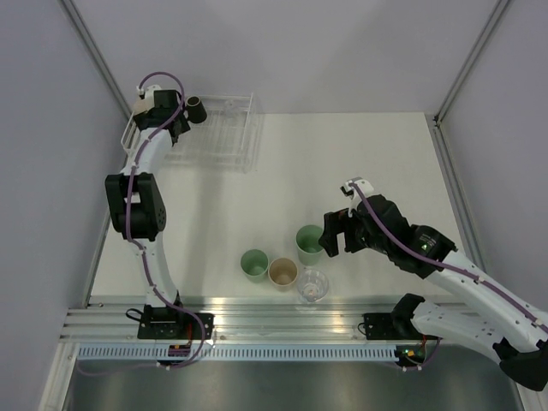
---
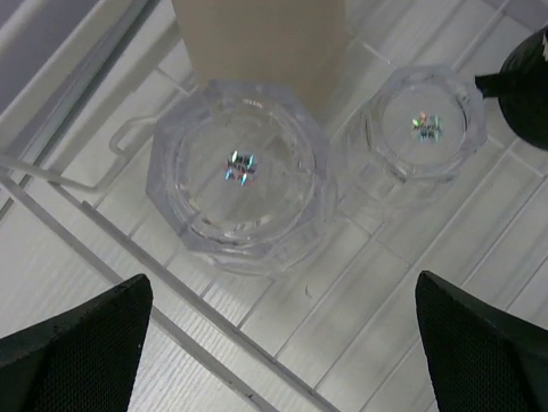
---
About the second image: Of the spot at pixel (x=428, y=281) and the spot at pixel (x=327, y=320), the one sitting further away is the spot at pixel (x=327, y=320).
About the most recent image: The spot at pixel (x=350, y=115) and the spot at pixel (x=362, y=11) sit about 72 mm from each other.
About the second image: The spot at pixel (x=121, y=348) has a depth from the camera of 124 mm.
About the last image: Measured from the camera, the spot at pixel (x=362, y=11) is 304 mm away.
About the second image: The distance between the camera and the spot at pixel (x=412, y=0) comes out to 303 mm.
